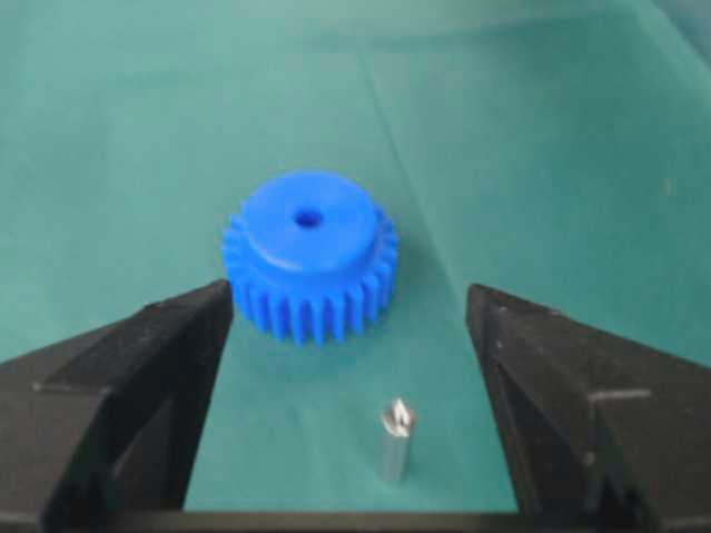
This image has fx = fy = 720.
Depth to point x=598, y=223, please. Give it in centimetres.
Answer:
37.5 cm
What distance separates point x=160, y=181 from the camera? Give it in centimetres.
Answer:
39.0 cm
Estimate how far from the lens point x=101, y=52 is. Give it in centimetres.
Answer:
46.3 cm
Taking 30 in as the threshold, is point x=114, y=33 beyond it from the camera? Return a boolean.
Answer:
False
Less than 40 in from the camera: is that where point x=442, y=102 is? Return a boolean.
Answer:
True
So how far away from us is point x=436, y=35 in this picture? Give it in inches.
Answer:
19.0 in
